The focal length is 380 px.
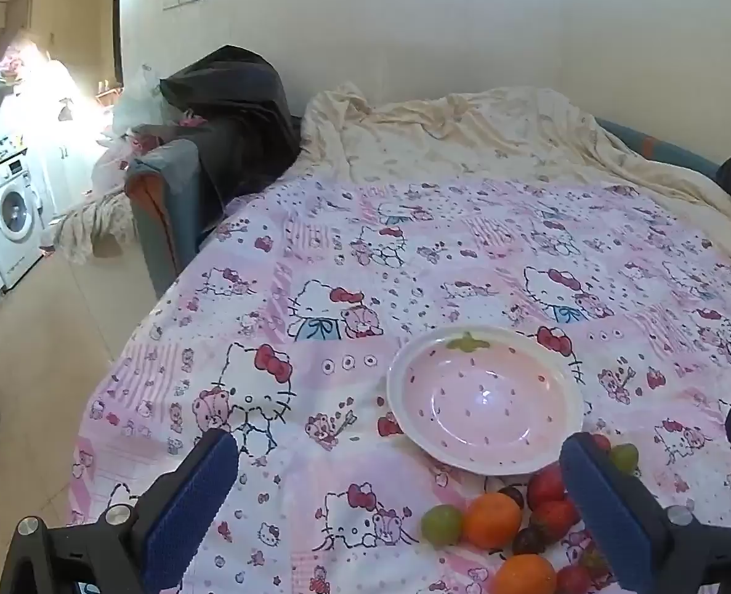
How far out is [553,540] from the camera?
0.21 meters

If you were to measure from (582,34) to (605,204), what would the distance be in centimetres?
110.3

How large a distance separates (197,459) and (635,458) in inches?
13.63

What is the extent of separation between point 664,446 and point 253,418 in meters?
0.41

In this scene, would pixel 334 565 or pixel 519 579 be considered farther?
pixel 334 565

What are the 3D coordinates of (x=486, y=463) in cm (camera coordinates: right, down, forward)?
(10.2, 14.2, 29.0)

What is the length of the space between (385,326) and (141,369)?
0.932 ft

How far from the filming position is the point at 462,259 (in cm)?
58.7

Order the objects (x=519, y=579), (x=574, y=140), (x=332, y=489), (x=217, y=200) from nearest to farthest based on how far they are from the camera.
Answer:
(x=519, y=579) → (x=332, y=489) → (x=217, y=200) → (x=574, y=140)

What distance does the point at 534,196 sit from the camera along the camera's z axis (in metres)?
0.86

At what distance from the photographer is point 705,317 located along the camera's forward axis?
1.370 feet

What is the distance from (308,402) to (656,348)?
1.407 ft

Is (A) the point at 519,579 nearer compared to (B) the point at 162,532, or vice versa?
(B) the point at 162,532

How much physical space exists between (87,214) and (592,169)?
1.45m

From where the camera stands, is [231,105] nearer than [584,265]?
No

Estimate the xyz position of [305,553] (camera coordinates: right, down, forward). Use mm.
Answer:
(-47, 180, 223)

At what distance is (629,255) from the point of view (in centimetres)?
59.0

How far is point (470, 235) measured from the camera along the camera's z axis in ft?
2.13

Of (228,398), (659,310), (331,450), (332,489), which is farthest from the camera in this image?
(659,310)

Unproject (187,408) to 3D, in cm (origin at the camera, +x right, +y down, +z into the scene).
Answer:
(-17.4, 10.3, 32.6)

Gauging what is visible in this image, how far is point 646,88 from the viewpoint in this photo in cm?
100.0

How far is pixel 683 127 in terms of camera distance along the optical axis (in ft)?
2.91

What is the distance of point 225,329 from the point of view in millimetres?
402
